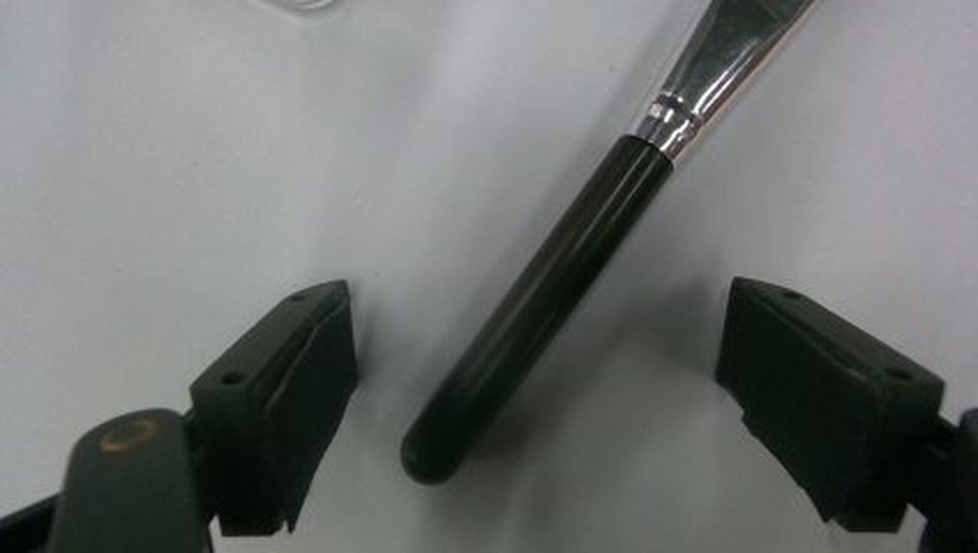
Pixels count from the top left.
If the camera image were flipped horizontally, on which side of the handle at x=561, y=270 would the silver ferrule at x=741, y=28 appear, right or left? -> left
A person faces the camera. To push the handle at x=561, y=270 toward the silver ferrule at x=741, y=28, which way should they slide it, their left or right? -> left
